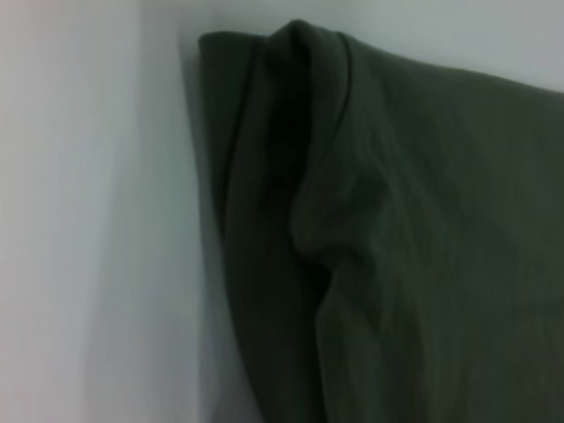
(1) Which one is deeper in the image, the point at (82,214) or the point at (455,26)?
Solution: the point at (455,26)
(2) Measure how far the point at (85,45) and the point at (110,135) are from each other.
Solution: 23 mm
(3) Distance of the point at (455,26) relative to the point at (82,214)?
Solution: 182 mm
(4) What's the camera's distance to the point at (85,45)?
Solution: 166 mm
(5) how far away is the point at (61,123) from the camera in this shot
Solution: 160 mm
